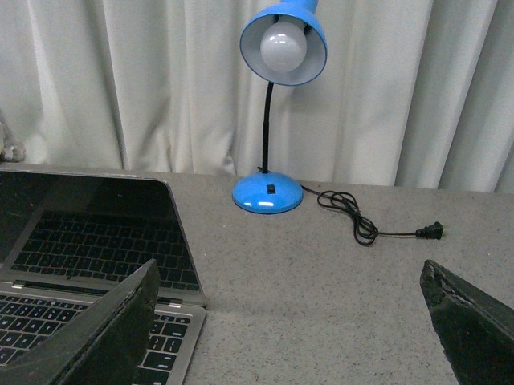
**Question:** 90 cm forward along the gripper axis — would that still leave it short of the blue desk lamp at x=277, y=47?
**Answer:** No.

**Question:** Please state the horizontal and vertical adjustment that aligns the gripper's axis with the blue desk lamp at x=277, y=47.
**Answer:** Right: 1.6 cm; up: 3.2 cm.

